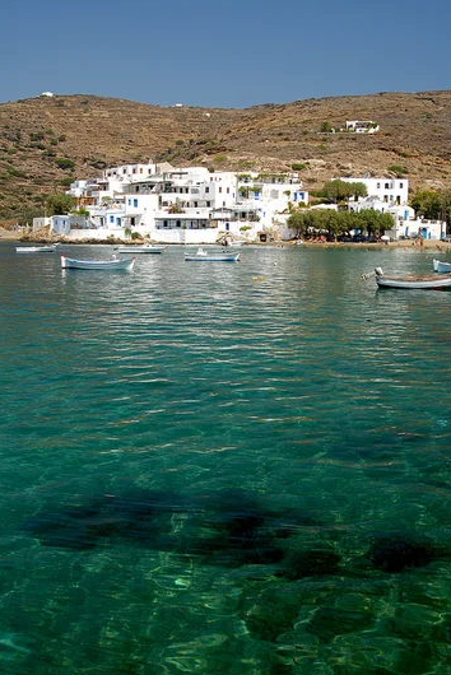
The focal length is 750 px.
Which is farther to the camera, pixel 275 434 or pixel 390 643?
pixel 275 434

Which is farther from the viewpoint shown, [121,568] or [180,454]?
[180,454]

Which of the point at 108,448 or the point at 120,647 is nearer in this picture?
the point at 120,647

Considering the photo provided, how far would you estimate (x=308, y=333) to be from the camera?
24.8 meters

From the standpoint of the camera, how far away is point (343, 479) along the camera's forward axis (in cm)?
1030

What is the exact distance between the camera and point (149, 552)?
7993 millimetres

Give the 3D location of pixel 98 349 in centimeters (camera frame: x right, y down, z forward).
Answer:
(-359, 34, 2113)

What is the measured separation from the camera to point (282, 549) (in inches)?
317

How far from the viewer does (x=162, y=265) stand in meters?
65.7

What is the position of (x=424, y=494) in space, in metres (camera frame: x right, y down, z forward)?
(2.61, 2.06, 9.72)

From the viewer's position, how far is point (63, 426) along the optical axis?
1296 centimetres

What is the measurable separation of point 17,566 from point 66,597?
88cm

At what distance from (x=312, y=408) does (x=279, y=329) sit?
11509 millimetres

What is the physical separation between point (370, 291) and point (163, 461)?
30.7m

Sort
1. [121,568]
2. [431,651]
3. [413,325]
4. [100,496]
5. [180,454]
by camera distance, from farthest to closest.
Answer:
[413,325], [180,454], [100,496], [121,568], [431,651]

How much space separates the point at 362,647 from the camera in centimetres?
630

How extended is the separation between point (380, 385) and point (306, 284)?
2829cm

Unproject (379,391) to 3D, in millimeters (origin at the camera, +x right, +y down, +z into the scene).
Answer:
(3282, 1158, 15882)

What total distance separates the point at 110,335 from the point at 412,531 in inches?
661

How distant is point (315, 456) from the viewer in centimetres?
1133

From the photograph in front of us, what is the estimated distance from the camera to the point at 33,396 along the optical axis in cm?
1519

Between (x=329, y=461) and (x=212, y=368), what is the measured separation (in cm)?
770

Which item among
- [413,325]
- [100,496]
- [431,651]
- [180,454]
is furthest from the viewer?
[413,325]
